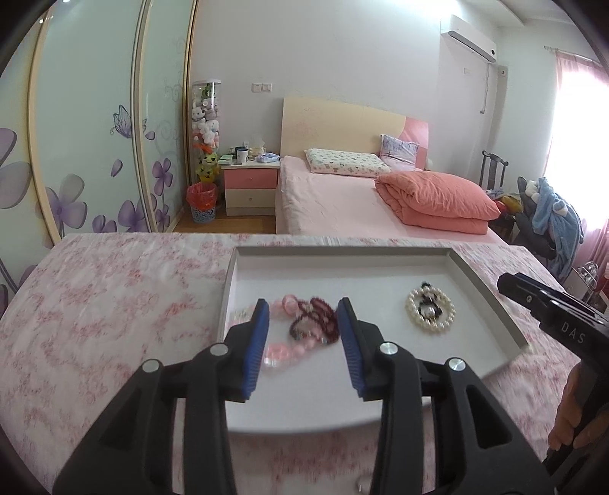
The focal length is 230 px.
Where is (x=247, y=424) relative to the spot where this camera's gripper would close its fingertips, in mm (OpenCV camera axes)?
(-43, 100, 8)

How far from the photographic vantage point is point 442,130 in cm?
203.5

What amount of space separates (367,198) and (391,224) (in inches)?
11.85

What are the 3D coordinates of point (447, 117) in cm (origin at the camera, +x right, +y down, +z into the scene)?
(162.0, -146.7, 195.3)

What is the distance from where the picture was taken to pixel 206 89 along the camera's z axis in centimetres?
147.5

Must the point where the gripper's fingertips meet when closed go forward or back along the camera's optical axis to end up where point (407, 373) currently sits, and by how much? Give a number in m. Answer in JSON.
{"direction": "back", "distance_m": 0.069}

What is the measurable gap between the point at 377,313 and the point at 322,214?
929mm

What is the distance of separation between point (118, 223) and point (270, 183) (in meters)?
1.204

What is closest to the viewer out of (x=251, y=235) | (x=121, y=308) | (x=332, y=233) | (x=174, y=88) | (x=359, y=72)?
(x=121, y=308)

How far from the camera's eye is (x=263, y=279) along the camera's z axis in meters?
0.277

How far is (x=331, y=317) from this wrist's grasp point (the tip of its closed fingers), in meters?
0.110

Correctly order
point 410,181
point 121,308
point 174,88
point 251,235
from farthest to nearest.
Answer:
point 174,88
point 410,181
point 251,235
point 121,308

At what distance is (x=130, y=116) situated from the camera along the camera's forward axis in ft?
2.939

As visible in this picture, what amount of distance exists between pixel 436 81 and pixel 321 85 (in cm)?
128.9

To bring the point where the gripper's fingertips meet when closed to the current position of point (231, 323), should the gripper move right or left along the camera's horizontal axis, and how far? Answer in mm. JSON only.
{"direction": "left", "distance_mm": 68}

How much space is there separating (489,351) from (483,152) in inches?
101.25

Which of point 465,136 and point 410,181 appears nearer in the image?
point 410,181

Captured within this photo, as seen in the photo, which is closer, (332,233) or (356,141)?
(332,233)

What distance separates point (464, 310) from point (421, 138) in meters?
2.334

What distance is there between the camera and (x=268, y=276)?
0.280 m

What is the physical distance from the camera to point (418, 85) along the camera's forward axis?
174.5cm

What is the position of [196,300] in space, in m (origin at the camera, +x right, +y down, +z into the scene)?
(-0.120, 0.058, 0.240)

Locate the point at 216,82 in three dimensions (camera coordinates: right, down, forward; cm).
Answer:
(-72.1, -136.5, 147.2)

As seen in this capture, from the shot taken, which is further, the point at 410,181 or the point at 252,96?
the point at 252,96

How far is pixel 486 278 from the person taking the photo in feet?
1.041

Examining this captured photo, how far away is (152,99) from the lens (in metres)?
1.061

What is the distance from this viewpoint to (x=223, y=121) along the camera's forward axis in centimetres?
179.8
